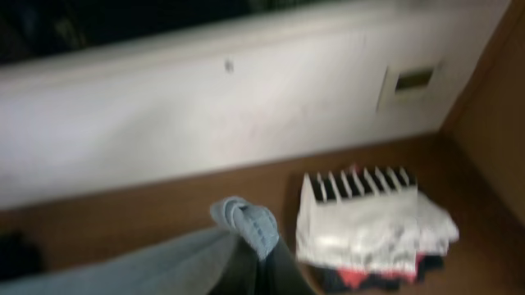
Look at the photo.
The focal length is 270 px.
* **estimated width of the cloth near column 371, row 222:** 332 millimetres
